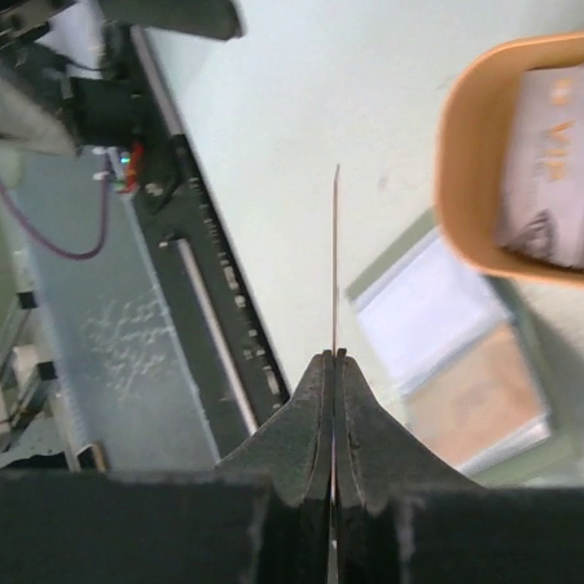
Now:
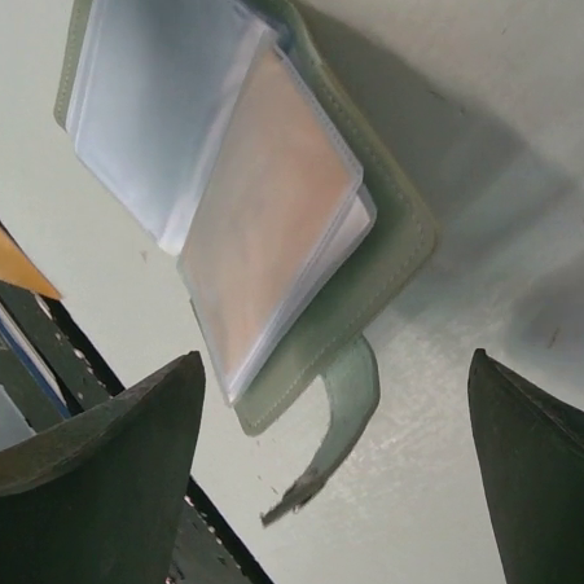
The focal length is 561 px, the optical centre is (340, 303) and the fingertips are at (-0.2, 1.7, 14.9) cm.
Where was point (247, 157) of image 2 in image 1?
[476, 372]
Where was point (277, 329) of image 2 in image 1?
[474, 467]
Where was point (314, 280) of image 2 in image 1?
[505, 452]
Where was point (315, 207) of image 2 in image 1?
[515, 416]
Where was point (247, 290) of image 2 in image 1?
[459, 438]
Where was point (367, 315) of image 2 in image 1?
[528, 474]
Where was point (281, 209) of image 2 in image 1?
[493, 408]
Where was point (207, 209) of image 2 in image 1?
[436, 383]
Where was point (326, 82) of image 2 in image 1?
[535, 354]
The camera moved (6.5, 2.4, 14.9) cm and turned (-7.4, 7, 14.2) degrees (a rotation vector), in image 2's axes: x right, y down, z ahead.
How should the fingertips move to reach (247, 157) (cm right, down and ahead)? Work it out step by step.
Match in image 1: (476, 372)
Lens distortion: small
Without the rotation = (476, 372) rotated by (7.4, -7, -14.2) degrees = (409, 273)
Parallax in x = 409 - 247 = 162 px
Pixels from centre = 409 - 340 = 69 px
Depth = (focal length * move right - pixels from centre * move ahead) / parallax = (561 * 6.5 - 69 * 14.9) / 162 = (3646.5 - 1028.1) / 162 = 2618.4 / 162 = 16.2 cm
Right of the camera = (x - centre x) * depth / focal length = (247 - 340) * 16.2 / 561 = -2.7 cm
Down from the camera = (y - centre y) * depth / focal length = (157 - 303) * 16.2 / 561 = -4.2 cm
Offset = (right, down, depth) - fingertips = (-2.7, -4.2, 16.2) - (-0.2, 1.7, 14.9) = (-2.5, -5.9, 1.3) cm
Would closing now pinch that exact spot? no
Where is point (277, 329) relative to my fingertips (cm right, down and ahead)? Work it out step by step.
Match in image 1: (474, 467)
Lens distortion: small
Without the rotation = (474, 467) rotated by (7.4, -7, -14.2) degrees = (427, 361)
Parallax in x = 427 - 277 = 150 px
Pixels from centre = 427 - 340 = 87 px
Depth = (focal length * move right - pixels from centre * move ahead) / parallax = (561 * 6.5 - 87 * 14.9) / 150 = (3646.5 - 1296.3) / 150 = 2350.2 / 150 = 15.7 cm
Right of the camera = (x - centre x) * depth / focal length = (277 - 340) * 15.7 / 561 = -1.8 cm
Down from the camera = (y - centre y) * depth / focal length = (329 - 303) * 15.7 / 561 = 0.7 cm
Offset = (right, down, depth) - fingertips = (-1.8, 0.7, 15.7) - (-0.2, 1.7, 14.9) = (-1.6, -1.0, 0.8) cm
Would closing now pinch that exact spot? maybe
